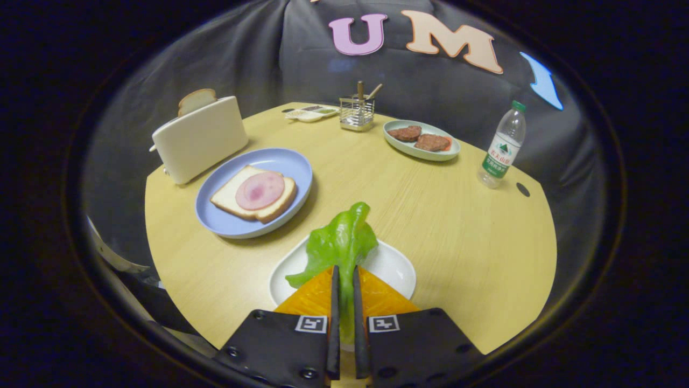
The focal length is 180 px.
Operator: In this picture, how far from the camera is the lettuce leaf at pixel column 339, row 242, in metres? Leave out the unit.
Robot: 0.148
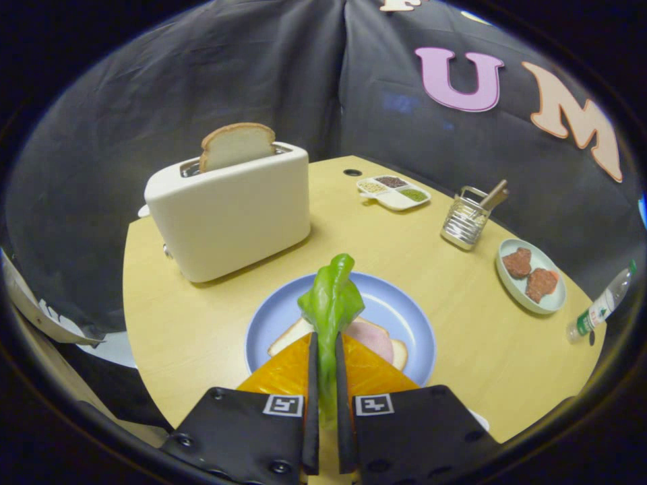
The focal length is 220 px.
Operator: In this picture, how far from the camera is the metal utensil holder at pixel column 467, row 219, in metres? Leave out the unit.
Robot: 0.336
